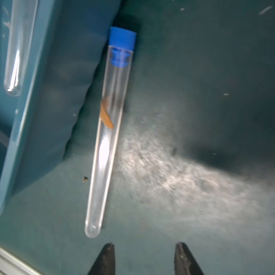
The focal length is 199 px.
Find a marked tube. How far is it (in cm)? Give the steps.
Location: (107, 132)
Edges: (93, 237), (123, 29)
Apparent span = √((123 - 93)² + (237 - 29)²) = 210 px
Actual span ≈ 17.0 cm
Depth = focal length × actual span / apparent span = 199 × 17.0 / 210 = 16.1 cm
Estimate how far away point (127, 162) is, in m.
0.158
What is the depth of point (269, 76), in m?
0.110
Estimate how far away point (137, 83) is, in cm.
13.9
